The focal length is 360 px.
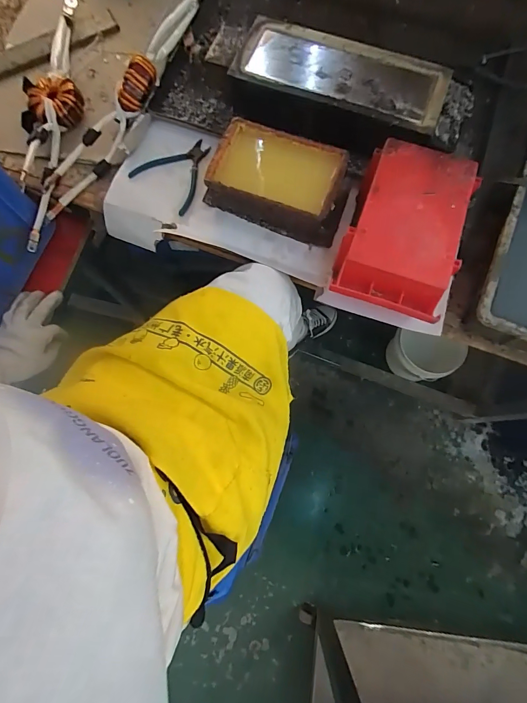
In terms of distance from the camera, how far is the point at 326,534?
1253 millimetres

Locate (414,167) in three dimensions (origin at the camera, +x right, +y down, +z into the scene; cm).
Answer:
(21.5, -26.0, 50.1)

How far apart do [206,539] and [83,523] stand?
0.836 ft

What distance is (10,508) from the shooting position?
0.196 m

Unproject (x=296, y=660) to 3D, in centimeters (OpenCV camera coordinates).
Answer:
(10.5, 99.3, 115.2)

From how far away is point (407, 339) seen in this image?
118.7cm

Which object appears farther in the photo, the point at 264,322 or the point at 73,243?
the point at 73,243

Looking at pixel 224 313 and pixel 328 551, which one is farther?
pixel 328 551

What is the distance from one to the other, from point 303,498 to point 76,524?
1183 millimetres

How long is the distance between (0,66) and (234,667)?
1728 mm

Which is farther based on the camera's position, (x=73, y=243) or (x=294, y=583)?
(x=294, y=583)

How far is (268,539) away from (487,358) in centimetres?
99.9

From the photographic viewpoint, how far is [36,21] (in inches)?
30.48

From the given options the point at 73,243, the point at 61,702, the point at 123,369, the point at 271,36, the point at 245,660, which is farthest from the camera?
the point at 245,660

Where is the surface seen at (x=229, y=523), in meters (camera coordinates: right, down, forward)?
(-0.041, 0.211, 0.439)

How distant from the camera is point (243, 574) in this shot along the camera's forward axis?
1.221m

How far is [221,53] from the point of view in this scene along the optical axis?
63.0 cm

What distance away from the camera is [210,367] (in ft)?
1.654

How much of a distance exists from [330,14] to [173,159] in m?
0.473

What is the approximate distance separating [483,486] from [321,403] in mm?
641

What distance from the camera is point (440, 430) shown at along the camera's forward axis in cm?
131.3

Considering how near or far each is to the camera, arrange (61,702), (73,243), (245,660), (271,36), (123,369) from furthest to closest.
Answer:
(245,660) > (73,243) > (271,36) > (123,369) > (61,702)

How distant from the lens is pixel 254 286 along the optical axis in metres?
0.535
